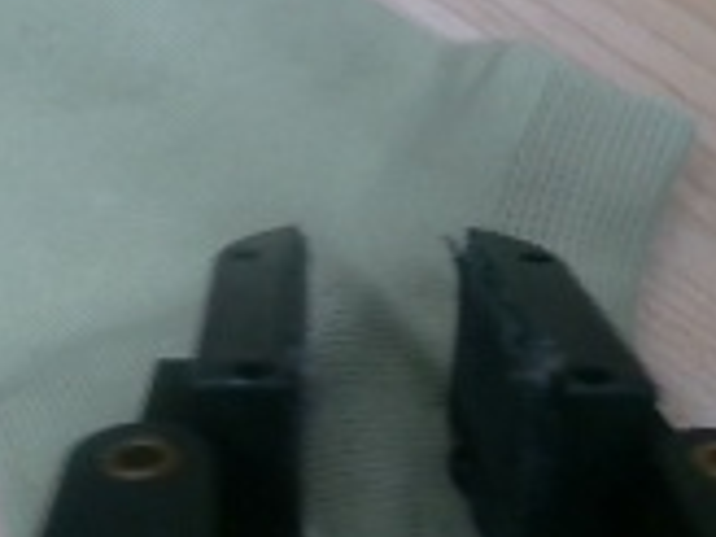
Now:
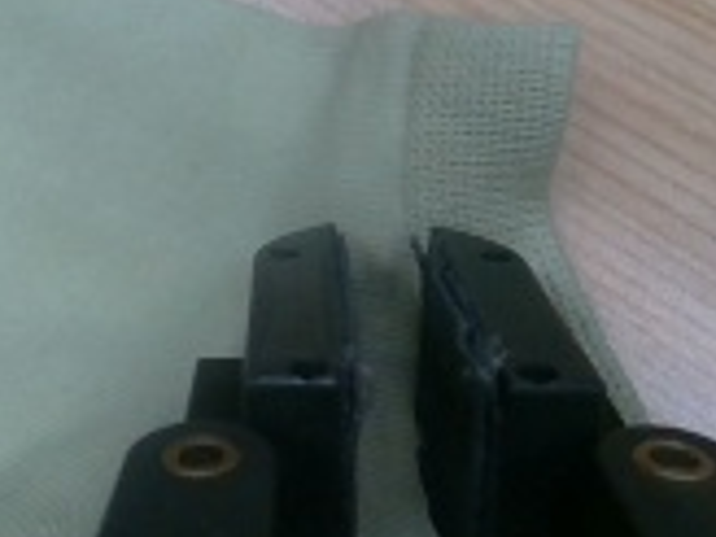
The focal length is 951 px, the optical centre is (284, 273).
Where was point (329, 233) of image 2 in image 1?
moved
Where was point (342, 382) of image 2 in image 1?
on the gripper
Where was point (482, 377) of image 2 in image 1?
on the gripper
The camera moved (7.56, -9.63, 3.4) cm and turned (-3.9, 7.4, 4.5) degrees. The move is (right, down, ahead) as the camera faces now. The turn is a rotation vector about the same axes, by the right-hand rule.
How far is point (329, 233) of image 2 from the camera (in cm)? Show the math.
Match in image 1: it moved, so can't triangulate
Depth ≈ 9.6 cm
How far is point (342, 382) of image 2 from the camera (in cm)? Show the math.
Match in image 1: it moves with the camera, so can't triangulate
Depth ≈ 7.6 cm
